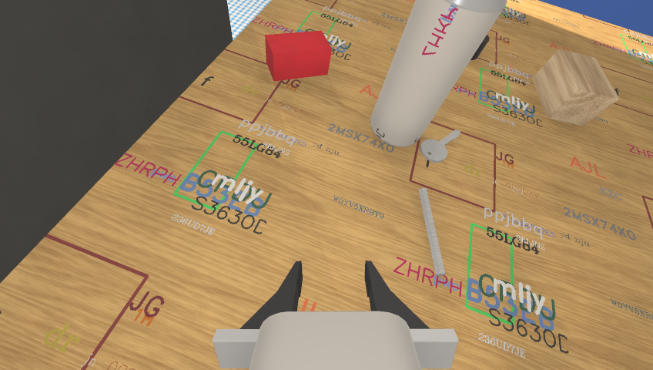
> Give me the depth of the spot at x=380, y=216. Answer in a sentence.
Measured from the camera, the spot at x=380, y=216 is 23.3 cm away.
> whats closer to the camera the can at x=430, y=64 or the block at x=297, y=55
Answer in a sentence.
Measured from the camera, the closer of the can at x=430, y=64 and the block at x=297, y=55 is the can.
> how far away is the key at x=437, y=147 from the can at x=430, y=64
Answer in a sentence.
The Euclidean distance from the can at x=430, y=64 to the key at x=437, y=147 measures 10.2 cm.
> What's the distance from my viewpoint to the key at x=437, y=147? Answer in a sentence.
The depth of the key at x=437, y=147 is 27.8 cm.
